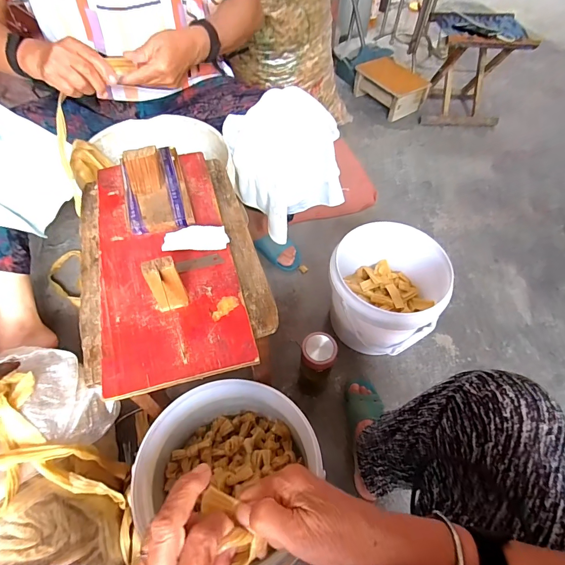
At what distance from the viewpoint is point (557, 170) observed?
1264 millimetres

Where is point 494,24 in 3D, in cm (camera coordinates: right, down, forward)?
(73.0, -88.8, 124.4)

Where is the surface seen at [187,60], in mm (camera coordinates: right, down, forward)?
(-165, -386, 632)

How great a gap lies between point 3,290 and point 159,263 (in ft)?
1.977

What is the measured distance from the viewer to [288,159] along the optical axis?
72.5cm

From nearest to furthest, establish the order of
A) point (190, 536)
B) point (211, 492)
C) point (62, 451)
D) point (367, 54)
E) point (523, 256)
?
point (190, 536) < point (211, 492) < point (62, 451) < point (523, 256) < point (367, 54)

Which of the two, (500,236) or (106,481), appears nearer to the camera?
(106,481)

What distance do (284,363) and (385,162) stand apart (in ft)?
2.762

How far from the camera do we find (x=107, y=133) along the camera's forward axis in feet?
2.438

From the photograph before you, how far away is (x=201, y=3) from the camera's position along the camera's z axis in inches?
27.41

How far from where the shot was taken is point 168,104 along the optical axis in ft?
2.493

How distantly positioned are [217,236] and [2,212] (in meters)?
0.568

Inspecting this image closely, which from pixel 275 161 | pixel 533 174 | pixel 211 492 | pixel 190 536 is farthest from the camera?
pixel 533 174

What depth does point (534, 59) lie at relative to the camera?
1.502 metres

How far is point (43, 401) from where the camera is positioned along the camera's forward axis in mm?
570

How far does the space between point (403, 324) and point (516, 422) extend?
44.6cm

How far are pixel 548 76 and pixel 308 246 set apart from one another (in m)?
1.291

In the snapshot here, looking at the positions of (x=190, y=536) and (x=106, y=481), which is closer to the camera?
(x=190, y=536)

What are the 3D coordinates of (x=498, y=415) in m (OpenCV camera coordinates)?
(0.225, 0.139, 0.373)

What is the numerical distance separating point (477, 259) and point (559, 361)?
33.5cm

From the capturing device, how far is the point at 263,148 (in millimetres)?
724

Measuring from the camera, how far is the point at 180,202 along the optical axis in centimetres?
50.7
